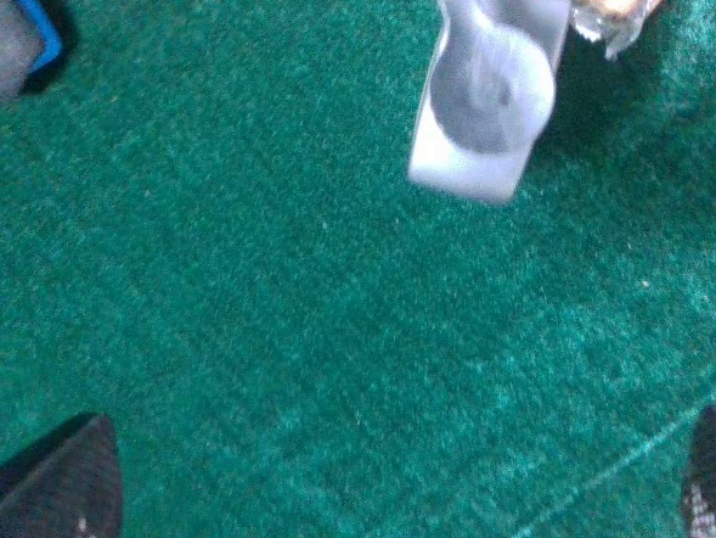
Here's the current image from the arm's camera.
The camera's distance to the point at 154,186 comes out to 13.4 inches.
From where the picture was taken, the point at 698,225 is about 12.5 inches away.
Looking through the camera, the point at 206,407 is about 14.3 inches away.
